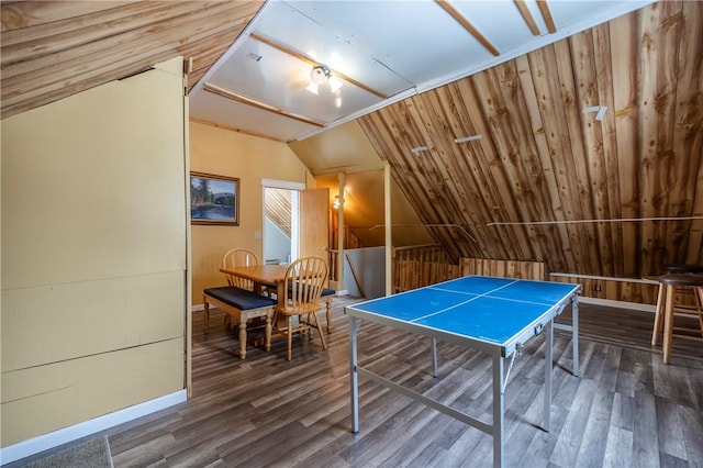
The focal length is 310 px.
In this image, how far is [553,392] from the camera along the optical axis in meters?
2.37

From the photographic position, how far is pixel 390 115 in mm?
4113

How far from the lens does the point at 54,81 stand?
153cm

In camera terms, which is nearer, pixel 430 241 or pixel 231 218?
pixel 231 218

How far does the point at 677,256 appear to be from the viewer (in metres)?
4.09

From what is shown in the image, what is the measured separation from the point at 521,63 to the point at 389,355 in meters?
3.06

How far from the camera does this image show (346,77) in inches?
126

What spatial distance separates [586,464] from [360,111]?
13.5 ft

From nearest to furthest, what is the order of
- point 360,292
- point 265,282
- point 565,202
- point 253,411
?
point 253,411
point 265,282
point 565,202
point 360,292

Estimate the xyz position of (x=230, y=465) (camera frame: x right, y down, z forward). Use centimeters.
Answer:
(-66, 125, 166)

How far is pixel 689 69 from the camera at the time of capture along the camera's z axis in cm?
241

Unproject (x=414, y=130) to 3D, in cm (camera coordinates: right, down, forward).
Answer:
(85, -139, 409)

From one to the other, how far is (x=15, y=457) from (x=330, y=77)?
3537 mm

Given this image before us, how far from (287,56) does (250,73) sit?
0.52 m

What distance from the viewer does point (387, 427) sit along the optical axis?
1.96m

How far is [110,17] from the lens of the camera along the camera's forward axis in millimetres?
1283

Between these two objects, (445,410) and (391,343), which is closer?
(445,410)

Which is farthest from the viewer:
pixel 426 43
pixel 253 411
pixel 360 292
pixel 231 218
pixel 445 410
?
pixel 360 292

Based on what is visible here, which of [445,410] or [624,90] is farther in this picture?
[624,90]

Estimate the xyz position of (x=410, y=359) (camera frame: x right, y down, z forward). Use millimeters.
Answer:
(573, 1226, 2977)

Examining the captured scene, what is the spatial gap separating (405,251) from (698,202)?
3.90m

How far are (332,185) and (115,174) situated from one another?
182 inches

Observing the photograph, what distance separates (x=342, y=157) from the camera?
539 cm
